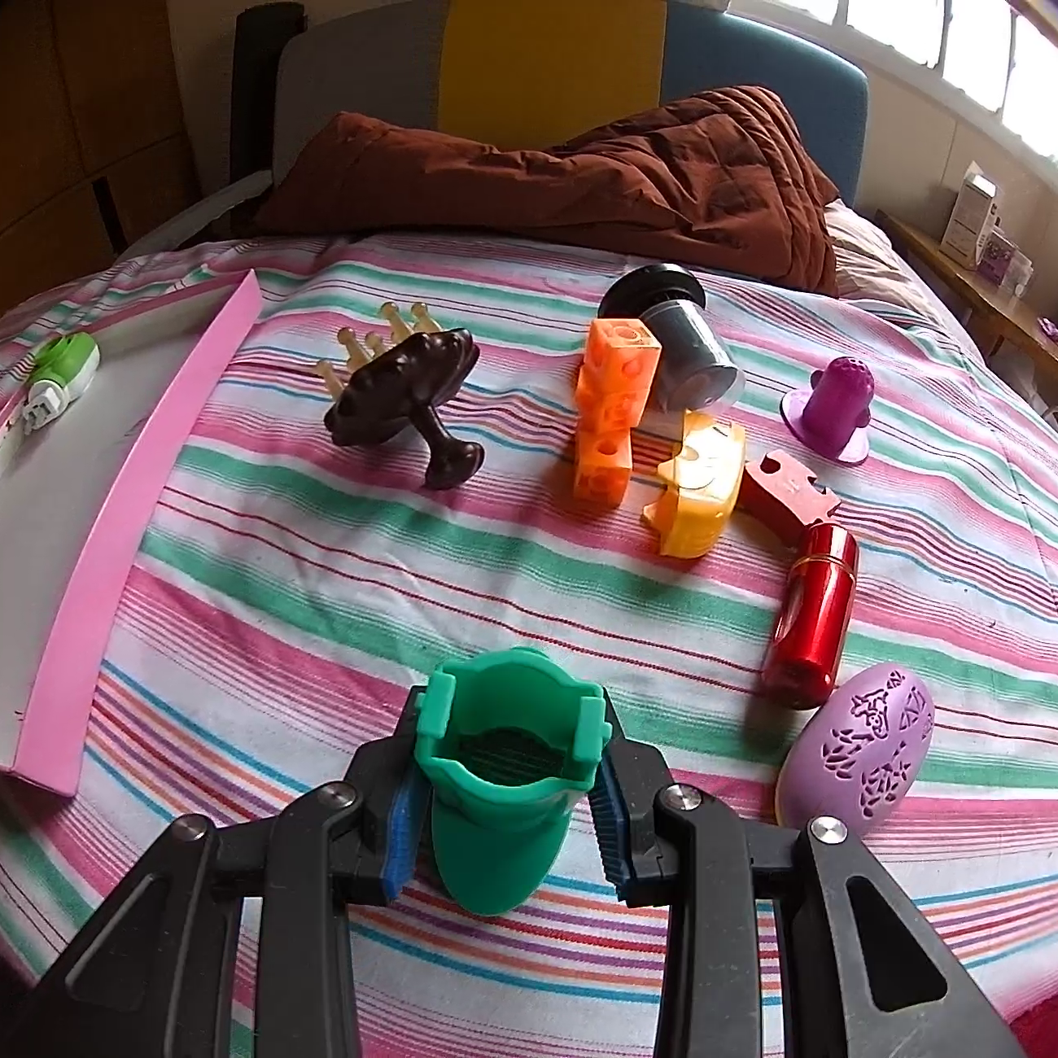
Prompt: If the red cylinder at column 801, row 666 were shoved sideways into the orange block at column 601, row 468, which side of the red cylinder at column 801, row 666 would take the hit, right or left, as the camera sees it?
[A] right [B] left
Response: B

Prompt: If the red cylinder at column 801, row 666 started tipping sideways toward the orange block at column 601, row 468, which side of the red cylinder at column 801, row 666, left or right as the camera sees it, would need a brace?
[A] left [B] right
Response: A

